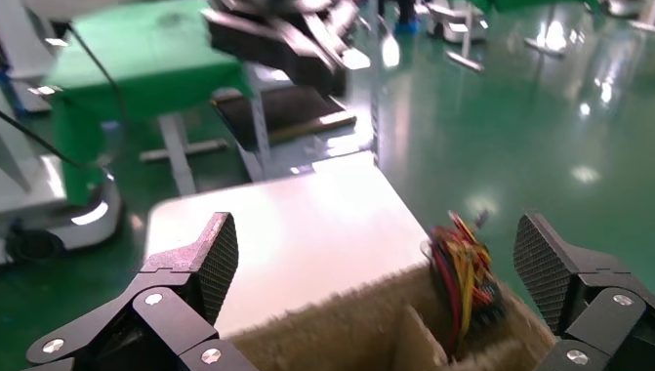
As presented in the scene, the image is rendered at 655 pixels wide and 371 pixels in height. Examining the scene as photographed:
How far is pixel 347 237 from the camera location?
0.93 metres

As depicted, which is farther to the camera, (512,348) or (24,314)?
(24,314)

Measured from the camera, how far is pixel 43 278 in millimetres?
1851

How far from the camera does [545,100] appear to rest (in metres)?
3.14

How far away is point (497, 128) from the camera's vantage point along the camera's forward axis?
2812mm

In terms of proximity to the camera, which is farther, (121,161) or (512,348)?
(121,161)

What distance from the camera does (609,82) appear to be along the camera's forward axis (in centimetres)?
335.1

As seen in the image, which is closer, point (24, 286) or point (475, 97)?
point (24, 286)

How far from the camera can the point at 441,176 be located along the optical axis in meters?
2.37

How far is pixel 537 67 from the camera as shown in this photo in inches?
147.27

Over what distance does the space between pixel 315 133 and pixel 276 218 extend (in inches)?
37.94

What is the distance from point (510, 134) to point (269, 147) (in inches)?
67.00

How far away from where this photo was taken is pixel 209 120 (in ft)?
9.80

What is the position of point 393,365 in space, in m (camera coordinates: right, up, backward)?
(0.077, -0.208, -0.480)

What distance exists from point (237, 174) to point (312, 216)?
4.744 feet

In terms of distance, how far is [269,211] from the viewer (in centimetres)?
103.6

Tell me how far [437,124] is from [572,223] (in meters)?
1.19

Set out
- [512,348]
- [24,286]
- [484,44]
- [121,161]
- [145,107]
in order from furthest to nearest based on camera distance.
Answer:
[484,44], [121,161], [24,286], [145,107], [512,348]

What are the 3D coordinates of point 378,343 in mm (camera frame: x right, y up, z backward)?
(56, -172, -455)

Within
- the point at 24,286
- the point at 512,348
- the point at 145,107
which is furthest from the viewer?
the point at 24,286

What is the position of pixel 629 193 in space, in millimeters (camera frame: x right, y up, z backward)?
(1556, -42, -2105)

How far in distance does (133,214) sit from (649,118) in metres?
3.29

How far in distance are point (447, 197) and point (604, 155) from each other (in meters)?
1.07
